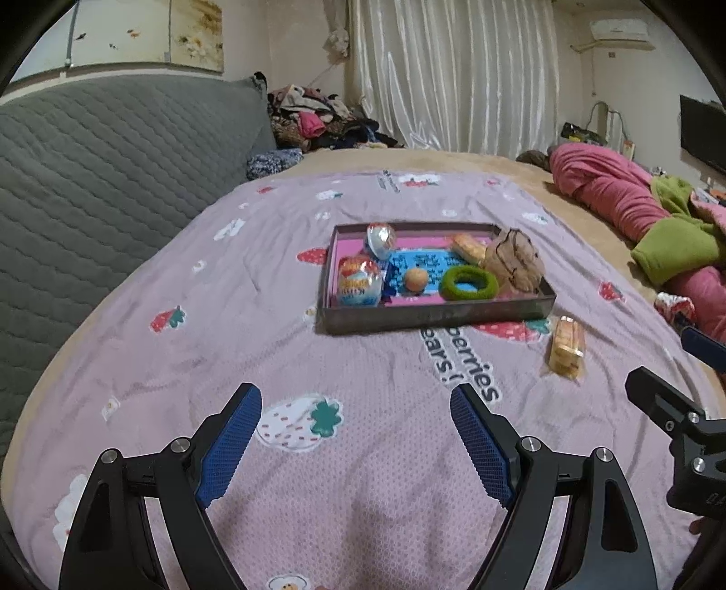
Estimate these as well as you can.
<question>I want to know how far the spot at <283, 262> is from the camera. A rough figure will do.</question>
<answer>446 millimeters</answer>
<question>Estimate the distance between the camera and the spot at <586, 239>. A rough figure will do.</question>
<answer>506 millimeters</answer>
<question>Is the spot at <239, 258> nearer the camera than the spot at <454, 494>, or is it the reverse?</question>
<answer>The spot at <454, 494></answer>
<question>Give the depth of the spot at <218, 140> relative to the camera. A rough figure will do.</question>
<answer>883 millimeters</answer>
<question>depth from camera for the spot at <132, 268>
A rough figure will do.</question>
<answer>502 millimeters</answer>
